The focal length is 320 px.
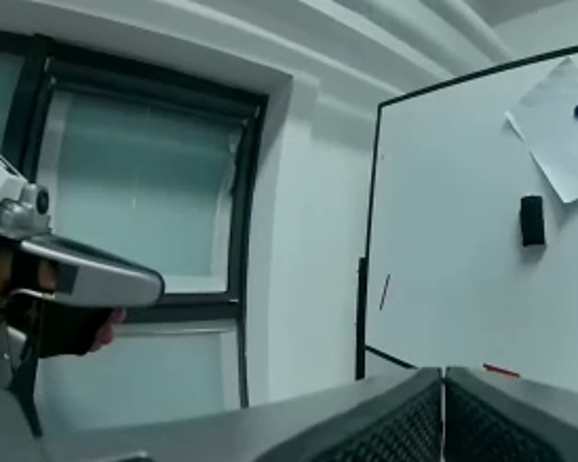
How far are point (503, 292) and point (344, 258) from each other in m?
0.723

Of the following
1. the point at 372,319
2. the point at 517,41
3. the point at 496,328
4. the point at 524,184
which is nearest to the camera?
the point at 524,184

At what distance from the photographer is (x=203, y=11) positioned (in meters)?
1.042

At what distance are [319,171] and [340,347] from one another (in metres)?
0.706

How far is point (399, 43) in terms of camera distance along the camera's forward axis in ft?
3.925

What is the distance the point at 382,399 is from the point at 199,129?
147.8cm

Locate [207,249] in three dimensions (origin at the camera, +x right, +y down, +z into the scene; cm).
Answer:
(-34.8, 8.1, 147.7)

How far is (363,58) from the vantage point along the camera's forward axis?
1276 mm

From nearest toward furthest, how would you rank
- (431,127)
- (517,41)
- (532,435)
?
(532,435) → (431,127) → (517,41)

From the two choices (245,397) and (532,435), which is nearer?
(532,435)

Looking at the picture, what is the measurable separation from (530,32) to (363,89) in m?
1.067

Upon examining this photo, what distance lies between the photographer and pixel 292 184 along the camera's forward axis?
1.197 meters

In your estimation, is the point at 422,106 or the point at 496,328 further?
the point at 422,106

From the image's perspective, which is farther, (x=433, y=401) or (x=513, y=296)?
(x=513, y=296)

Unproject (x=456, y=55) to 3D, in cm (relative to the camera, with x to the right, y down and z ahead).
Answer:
(63.9, -75.0, 109.0)

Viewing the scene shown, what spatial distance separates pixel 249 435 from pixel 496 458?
6.4cm

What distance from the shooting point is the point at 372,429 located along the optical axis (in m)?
0.071

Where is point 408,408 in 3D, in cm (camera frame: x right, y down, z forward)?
(3.0, 5.1, 8.1)

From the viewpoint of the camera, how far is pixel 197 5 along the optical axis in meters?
1.033

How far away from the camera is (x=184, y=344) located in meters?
1.441

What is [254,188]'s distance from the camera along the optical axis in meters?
1.409

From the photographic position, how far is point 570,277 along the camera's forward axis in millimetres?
474

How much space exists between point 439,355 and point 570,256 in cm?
46.9
